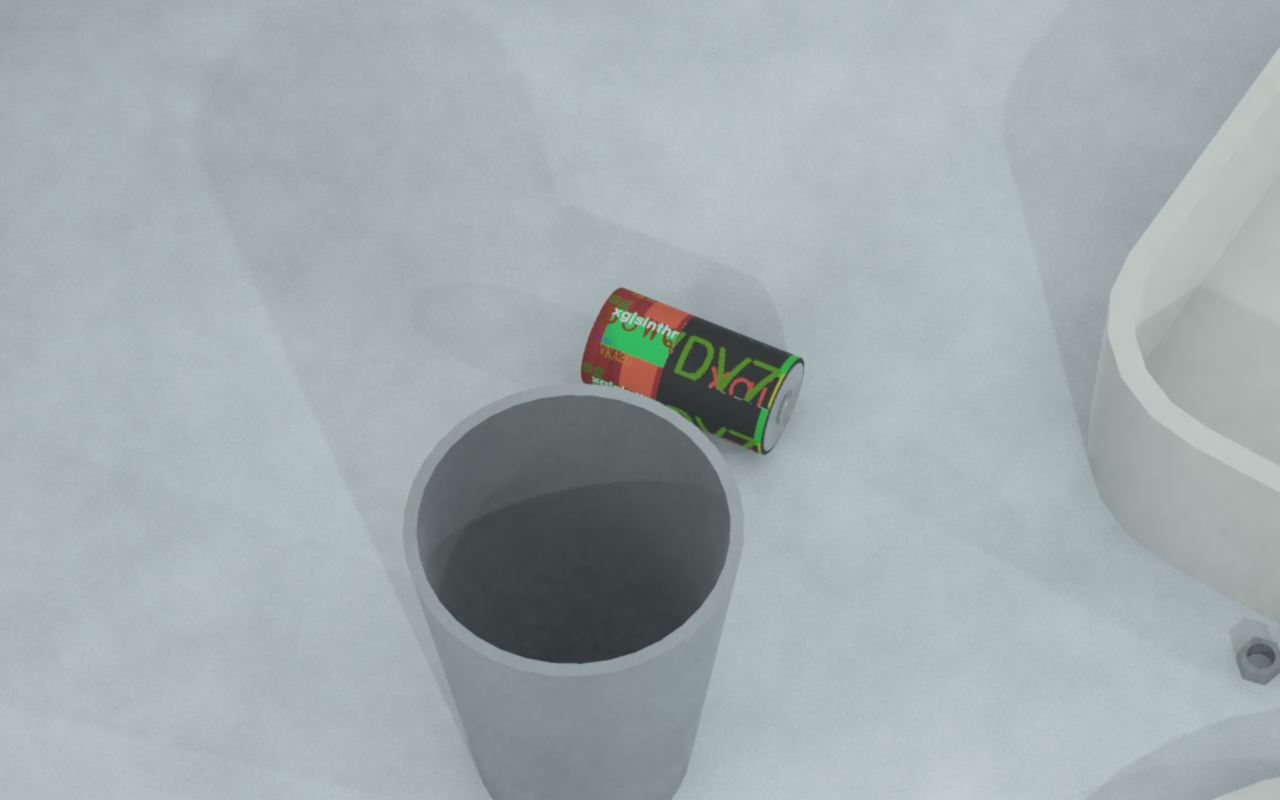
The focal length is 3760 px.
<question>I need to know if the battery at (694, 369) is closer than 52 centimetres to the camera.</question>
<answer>No</answer>
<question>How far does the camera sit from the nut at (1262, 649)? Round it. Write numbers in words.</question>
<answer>Ninety-one centimetres</answer>
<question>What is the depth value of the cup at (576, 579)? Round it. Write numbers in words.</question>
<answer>Eighty-eight centimetres</answer>
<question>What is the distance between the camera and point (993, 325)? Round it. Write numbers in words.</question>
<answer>Ninety-six centimetres</answer>
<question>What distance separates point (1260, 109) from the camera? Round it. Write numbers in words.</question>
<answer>Ninety-three centimetres</answer>
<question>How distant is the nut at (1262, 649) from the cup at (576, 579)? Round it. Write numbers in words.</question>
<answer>Seventeen centimetres</answer>
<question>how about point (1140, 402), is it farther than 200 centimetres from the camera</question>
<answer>No</answer>
